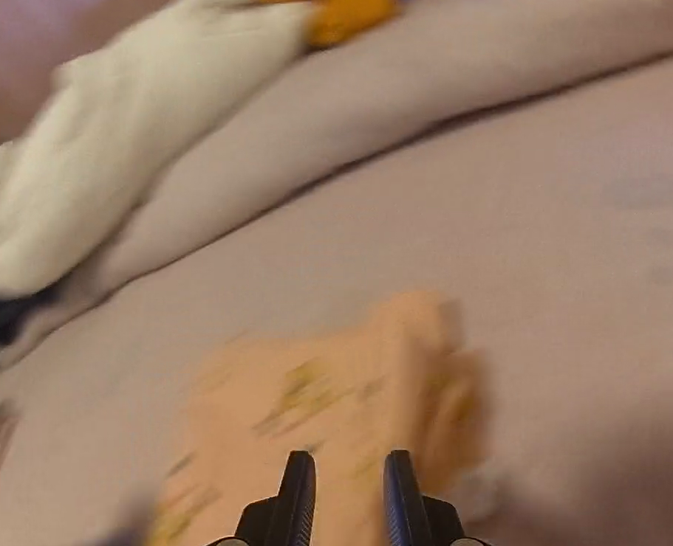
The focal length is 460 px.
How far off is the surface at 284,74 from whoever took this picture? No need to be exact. Somewhere near 0.49 m.
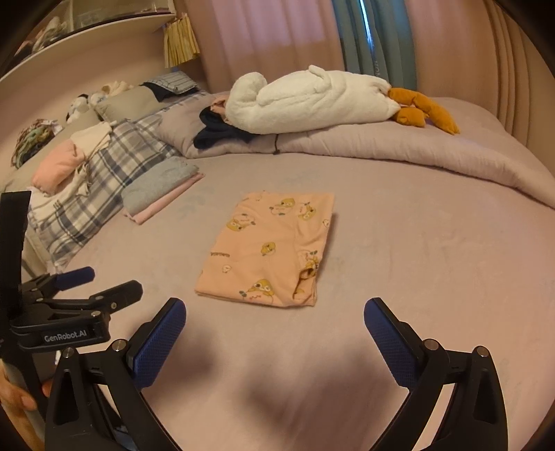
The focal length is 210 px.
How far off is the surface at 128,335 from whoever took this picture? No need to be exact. Somewhere near 0.27 m.
